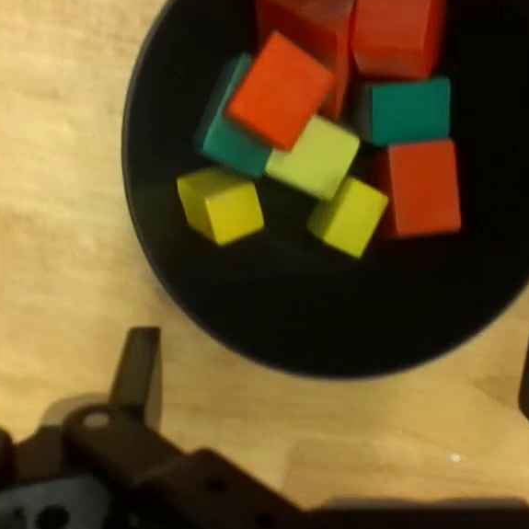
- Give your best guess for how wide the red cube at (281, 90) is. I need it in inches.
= 1.2
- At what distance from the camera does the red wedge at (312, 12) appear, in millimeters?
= 253
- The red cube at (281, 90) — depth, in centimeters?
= 24.9
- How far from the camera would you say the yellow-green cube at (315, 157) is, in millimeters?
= 274
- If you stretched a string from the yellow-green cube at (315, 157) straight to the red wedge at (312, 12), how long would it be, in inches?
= 2.1
